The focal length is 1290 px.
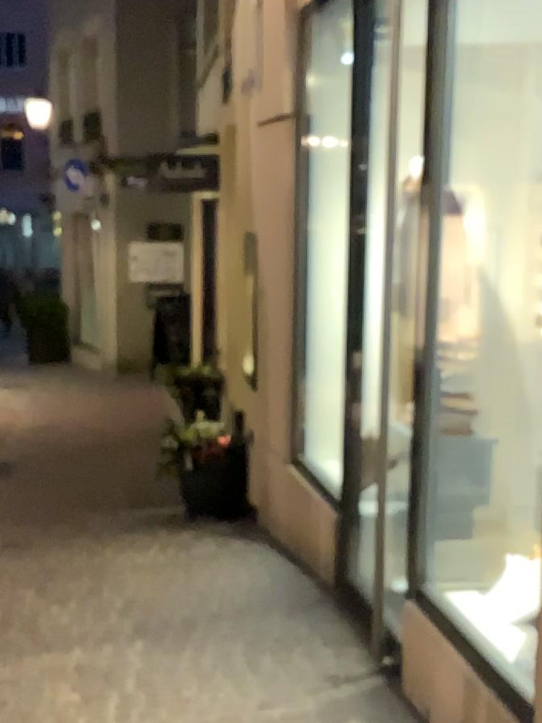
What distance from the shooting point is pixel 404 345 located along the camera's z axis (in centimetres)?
424

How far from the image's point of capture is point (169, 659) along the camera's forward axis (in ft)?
14.8

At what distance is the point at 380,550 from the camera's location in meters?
4.38

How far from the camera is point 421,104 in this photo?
4156 mm
